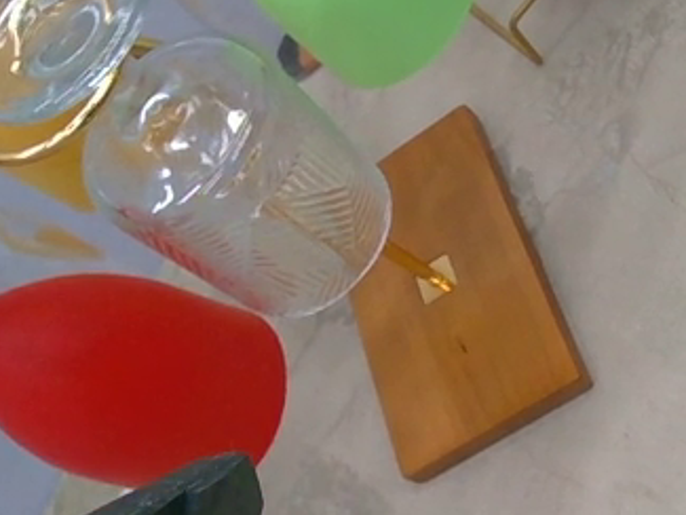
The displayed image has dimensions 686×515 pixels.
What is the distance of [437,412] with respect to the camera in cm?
51.2

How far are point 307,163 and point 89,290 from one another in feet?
0.337

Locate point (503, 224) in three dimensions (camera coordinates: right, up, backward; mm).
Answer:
(95, 20, -533)

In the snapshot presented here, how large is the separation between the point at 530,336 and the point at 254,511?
357mm

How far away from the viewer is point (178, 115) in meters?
0.271

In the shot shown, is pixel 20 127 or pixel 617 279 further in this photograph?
pixel 617 279

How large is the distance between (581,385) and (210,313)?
0.695 feet

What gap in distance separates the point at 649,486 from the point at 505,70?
29.9 centimetres

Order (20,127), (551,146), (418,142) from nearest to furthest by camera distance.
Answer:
(20,127) < (551,146) < (418,142)

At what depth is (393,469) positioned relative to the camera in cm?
54.1

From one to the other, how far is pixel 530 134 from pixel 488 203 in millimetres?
61

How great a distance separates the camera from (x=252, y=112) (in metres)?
0.283

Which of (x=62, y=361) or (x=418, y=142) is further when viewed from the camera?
(x=418, y=142)

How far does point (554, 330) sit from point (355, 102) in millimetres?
273

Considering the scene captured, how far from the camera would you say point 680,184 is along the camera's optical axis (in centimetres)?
49.0

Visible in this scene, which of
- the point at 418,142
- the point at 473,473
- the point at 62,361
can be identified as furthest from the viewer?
the point at 418,142

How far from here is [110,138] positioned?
0.265 metres

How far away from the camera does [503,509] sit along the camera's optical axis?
1.588ft

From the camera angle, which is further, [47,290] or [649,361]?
[649,361]

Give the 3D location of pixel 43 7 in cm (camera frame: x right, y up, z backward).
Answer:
(-7.6, 6.5, -27.0)

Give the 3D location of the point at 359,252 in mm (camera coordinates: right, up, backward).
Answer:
(7, 2, -309)

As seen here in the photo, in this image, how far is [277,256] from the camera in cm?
29.3

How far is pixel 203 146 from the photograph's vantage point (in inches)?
10.81
